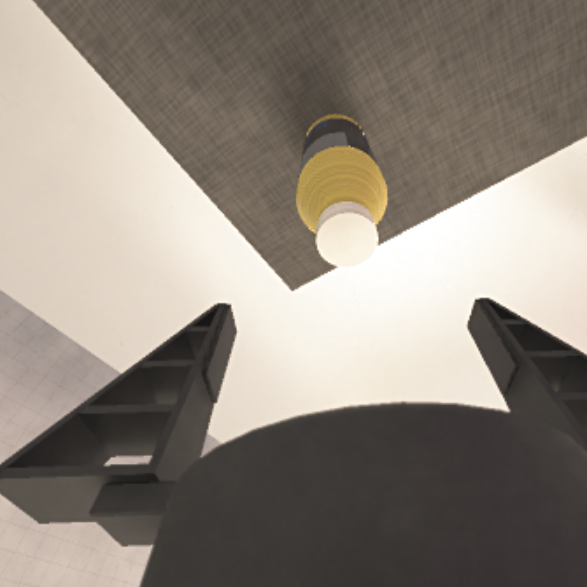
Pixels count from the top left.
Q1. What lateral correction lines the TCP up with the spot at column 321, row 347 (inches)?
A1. Left 0.6 in

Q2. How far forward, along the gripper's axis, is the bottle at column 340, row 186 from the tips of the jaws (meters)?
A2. About 0.079 m

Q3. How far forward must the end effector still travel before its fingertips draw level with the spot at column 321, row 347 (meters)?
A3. About 0.220 m

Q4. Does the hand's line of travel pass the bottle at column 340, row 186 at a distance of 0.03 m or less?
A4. Yes

